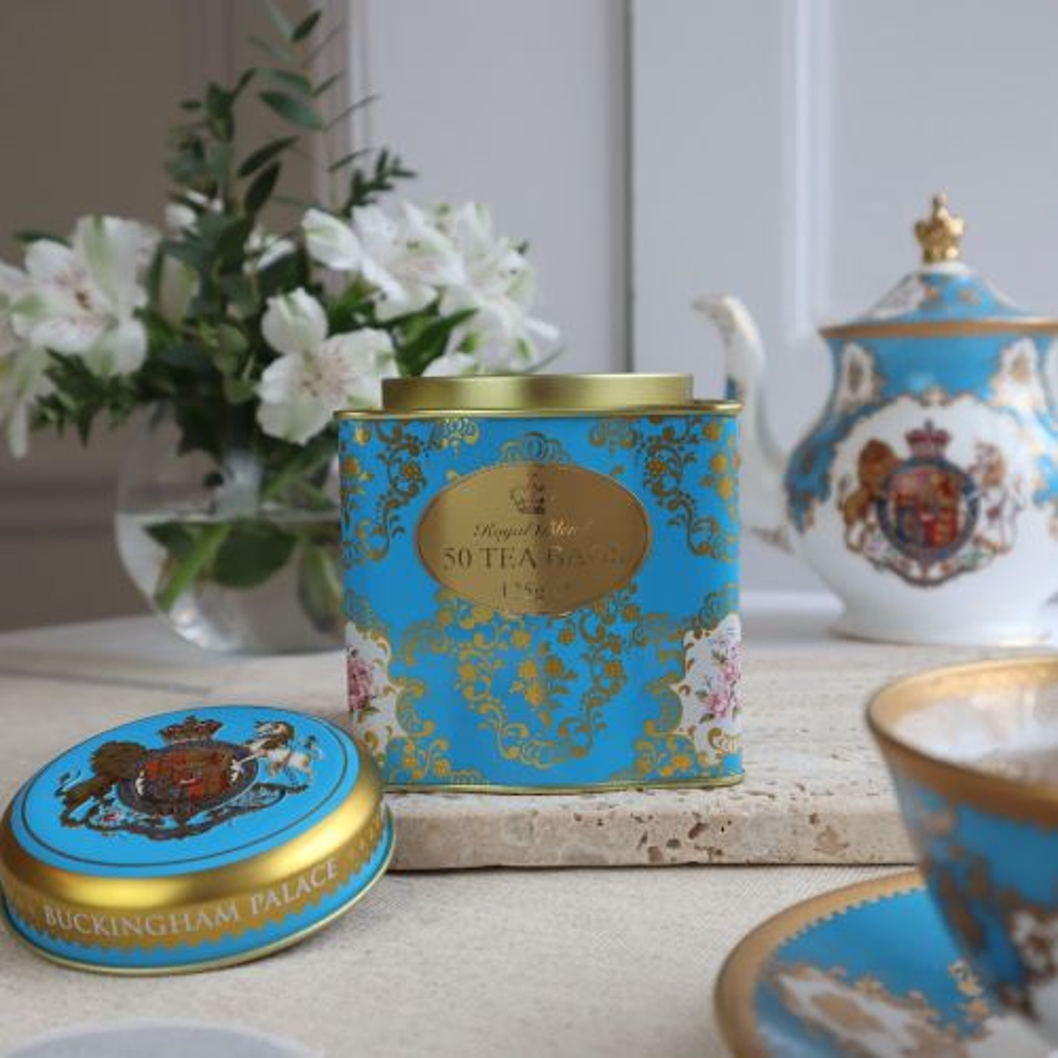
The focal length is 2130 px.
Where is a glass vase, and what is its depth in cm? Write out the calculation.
Location: (231, 544)
Edge pixels: (125, 458), (339, 633)
Size in pixels = sqrt((339 - 125)**2 + (633 - 458)**2) = 276 px
Real size ~ 10.5 cm
Distance from the camera = focal length * real size / size in pixels = 2130 * 10.5 / 276 = 81.0 cm
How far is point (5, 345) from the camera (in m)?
0.784
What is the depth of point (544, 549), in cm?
56.8
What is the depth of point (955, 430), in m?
0.779
